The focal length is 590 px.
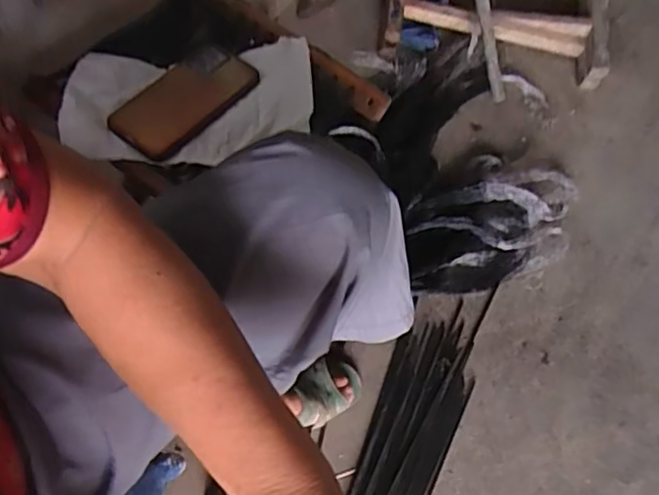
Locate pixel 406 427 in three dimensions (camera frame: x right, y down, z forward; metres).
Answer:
(0.095, 0.238, 0.765)

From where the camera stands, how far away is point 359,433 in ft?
2.473

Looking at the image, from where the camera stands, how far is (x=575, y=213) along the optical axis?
3.167ft

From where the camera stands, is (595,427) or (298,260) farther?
(595,427)

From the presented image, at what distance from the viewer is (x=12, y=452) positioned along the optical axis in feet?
1.152

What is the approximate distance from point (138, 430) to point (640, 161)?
942 mm

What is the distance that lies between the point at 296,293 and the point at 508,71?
836 millimetres

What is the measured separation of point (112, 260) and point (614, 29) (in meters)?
1.115

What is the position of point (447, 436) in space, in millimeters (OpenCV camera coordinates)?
(150, 252, 774)

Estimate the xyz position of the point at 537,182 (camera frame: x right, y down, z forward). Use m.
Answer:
(0.304, -0.089, 0.971)

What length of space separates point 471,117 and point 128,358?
0.853 meters

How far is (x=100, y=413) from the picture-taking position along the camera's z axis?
0.392 metres

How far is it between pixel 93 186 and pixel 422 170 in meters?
0.692

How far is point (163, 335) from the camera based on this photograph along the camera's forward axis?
0.929ft

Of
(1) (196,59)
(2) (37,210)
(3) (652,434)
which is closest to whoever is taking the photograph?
(2) (37,210)

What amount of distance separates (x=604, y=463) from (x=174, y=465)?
1.825 feet

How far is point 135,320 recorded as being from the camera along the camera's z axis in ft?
0.936

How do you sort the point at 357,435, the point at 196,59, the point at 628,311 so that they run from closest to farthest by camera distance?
the point at 196,59 < the point at 357,435 < the point at 628,311

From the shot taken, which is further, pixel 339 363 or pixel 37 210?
pixel 339 363

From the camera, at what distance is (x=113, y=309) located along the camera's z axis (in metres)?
0.290

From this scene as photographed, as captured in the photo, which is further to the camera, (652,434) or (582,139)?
(582,139)

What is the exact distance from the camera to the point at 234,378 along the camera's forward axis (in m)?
0.279

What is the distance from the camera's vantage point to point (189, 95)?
63.4 cm
